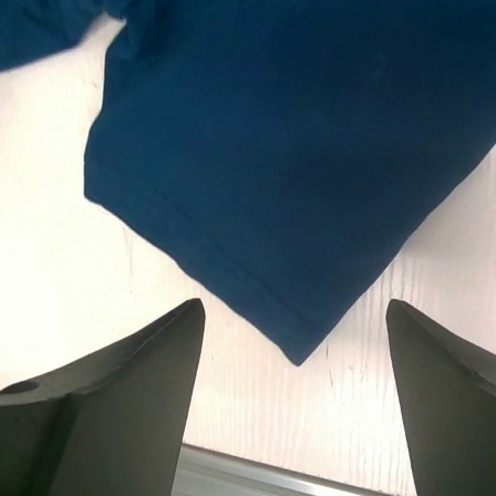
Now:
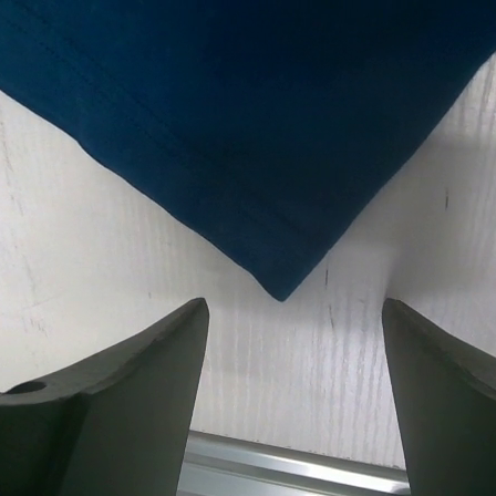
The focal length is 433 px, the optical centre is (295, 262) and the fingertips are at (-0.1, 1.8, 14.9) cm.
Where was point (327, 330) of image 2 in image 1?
[329, 387]
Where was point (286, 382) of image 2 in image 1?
[302, 423]
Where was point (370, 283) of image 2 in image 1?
[356, 355]
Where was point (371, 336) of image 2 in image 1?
[357, 392]
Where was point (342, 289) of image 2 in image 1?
[338, 359]
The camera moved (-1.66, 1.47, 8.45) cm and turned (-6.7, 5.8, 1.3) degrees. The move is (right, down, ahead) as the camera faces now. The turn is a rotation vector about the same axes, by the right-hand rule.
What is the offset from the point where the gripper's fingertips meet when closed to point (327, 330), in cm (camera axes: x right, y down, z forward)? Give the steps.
Match in image 1: (329, 387)
Lens distortion: small
Corrected for the turn = (329, 387) rotated by (6.7, -5.8, -1.3) degrees = (287, 333)
Shift in x = 287 - 327 = -40 px
Pixels from centre = 287 - 295 = -8 px
Depth = (focal length * move right - pixels from centre * move ahead) / shift = (433 * (-1.66) - (-8) * 8.45) / (-40) = (-718.78 - (-67.6)) / (-40) = -651.18 / (-40) = 16.3 cm
Right of the camera = (x - centre x) * depth / focal length = (327 - 295) * 16.3 / 433 = 1.2 cm
Down from the camera = (y - centre y) * depth / focal length = (330 - 262) * 16.3 / 433 = 2.6 cm
Offset = (right, down, depth) - fingertips = (1.2, 2.6, 16.3) - (-0.1, 1.8, 14.9) = (1.3, 0.8, 1.4) cm
Between the fingers? maybe
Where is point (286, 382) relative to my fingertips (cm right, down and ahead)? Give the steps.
Match in image 1: (302, 423)
Lens distortion: small
Corrected for the turn = (302, 423) rotated by (6.7, -5.8, -1.3) degrees = (262, 368)
Shift in x = 262 - 286 = -24 px
Pixels from centre = 262 - 295 = -33 px
Depth = (focal length * move right - pixels from centre * move ahead) / shift = (433 * (-1.66) - (-33) * 8.45) / (-24) = (-718.78 - (-278.85)) / (-24) = -439.93 / (-24) = 18.3 cm
Right of the camera = (x - centre x) * depth / focal length = (286 - 295) * 18.3 / 433 = -0.4 cm
Down from the camera = (y - centre y) * depth / focal length = (382 - 262) * 18.3 / 433 = 5.1 cm
Offset = (right, down, depth) - fingertips = (-0.4, 5.1, 18.3) - (-0.1, 1.8, 14.9) = (-0.3, 3.3, 3.4) cm
Between the fingers? no
